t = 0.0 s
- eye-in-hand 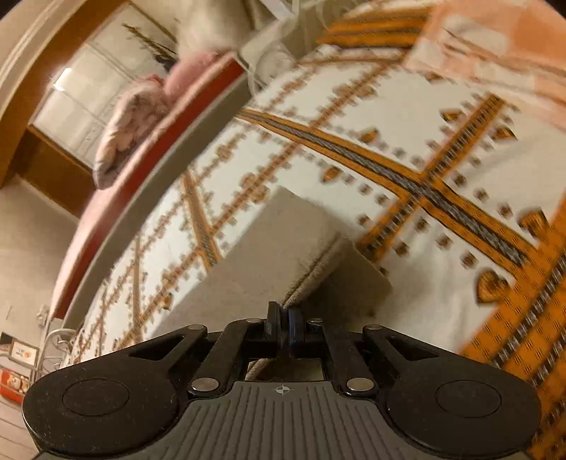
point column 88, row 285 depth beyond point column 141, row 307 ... 64.0 centimetres
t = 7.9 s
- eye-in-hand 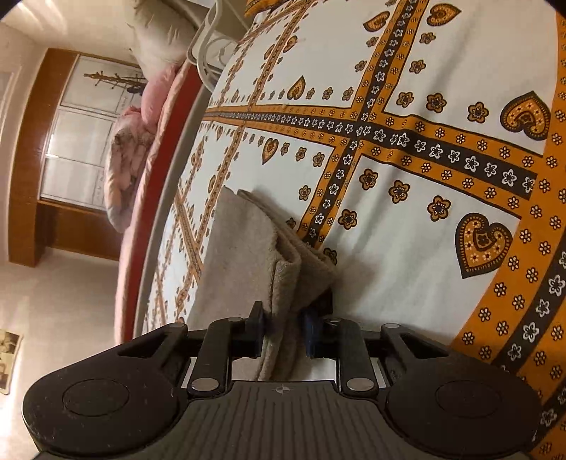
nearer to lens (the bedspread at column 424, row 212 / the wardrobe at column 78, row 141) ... the bedspread
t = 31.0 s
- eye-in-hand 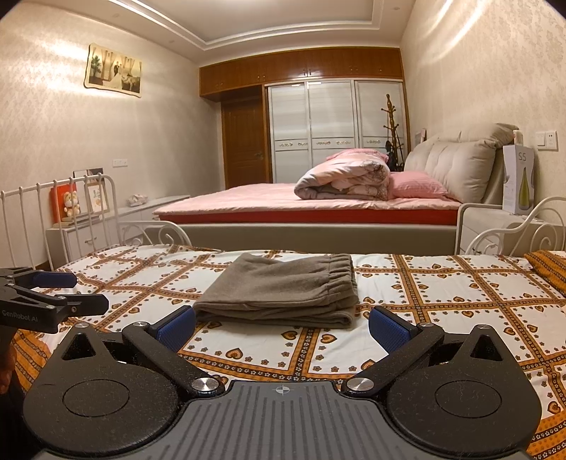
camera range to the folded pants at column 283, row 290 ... 35.3 centimetres
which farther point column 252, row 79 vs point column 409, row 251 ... point column 252, row 79
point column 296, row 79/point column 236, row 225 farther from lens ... point column 296, row 79
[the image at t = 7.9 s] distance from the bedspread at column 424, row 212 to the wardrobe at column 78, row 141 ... 392.6 centimetres
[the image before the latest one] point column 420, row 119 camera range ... 10.9 centimetres
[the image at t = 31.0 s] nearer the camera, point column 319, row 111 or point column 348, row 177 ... point column 348, row 177
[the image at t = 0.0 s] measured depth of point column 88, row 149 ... 266.4 centimetres
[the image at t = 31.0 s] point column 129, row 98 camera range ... 227.8 centimetres
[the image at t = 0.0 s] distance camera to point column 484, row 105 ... 18.4 centimetres
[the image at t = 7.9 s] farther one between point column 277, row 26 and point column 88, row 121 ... point column 88, row 121
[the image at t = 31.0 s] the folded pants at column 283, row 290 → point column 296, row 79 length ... 390.5 centimetres
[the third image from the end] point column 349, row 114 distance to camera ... 30.3 centimetres
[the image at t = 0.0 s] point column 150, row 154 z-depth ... 93.1 centimetres
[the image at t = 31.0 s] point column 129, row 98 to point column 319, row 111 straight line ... 256.9 centimetres
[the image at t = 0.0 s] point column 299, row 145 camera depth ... 33.1 centimetres
